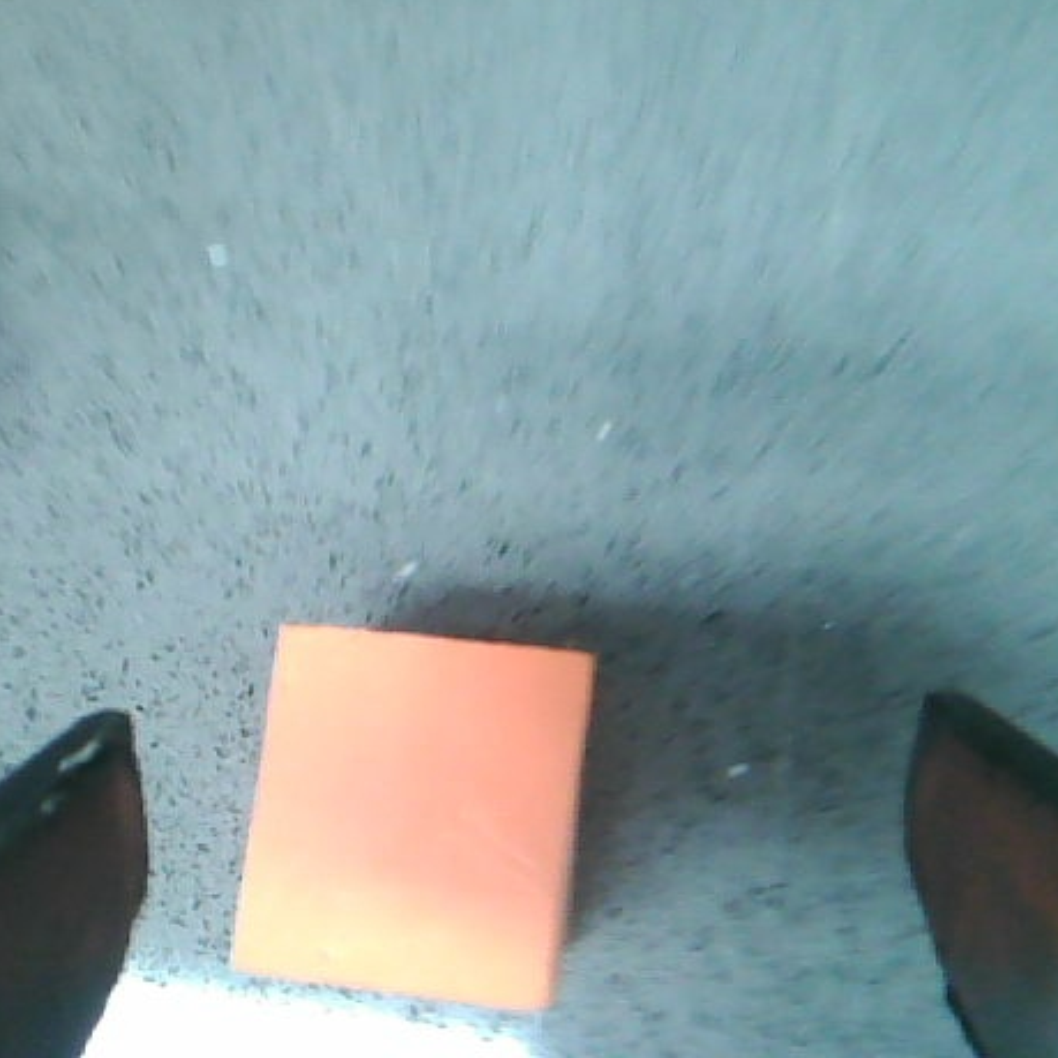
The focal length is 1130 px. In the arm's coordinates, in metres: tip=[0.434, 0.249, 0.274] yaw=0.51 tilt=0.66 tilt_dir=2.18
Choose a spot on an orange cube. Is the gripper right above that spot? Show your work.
Orange cube: pixel (420, 768)
Spot straight below the gripper: (601, 811)
Gap right in the picture ≈ -0.030 m
Gap up in the picture ≈ 0.008 m
Picture right, in the arm's axes = (cos(yaw), sin(yaw)) = (cos(0.51), sin(0.51)) = (0.873, 0.488)
Picture up, in the arm's axes = (-sin(yaw), cos(yaw)) = (-0.488, 0.873)
Move = gap right × picture right + gap up × picture up = -0.030 × (0.873, 0.488) + 0.008 × (-0.488, 0.873) = (-0.030, -0.008) m
New position = tip + move = (0.434, 0.249) + (-0.030, -0.008) = (0.404, 0.241) m
Distance to move = √((-0.030)² + (-0.008)²) = 0.031 m
Lined up (within 0.02 m)? 0.031 ≥ 0.02, so no
